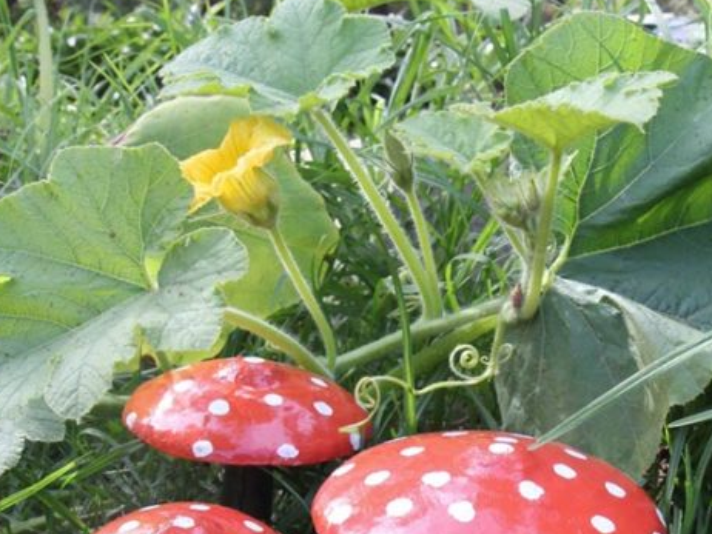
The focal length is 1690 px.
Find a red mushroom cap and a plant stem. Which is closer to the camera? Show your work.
Red mushroom cap: at (490, 527), depth ≈ 89.6 cm
Plant stem: at (381, 213), depth ≈ 108.1 cm
Compare the depths: 89.6 < 108.1
Answer: red mushroom cap
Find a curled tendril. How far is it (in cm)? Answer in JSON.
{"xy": [458, 370], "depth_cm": 114.9}
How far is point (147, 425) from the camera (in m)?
1.023
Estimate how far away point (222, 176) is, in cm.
99.4
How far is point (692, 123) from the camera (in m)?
1.066
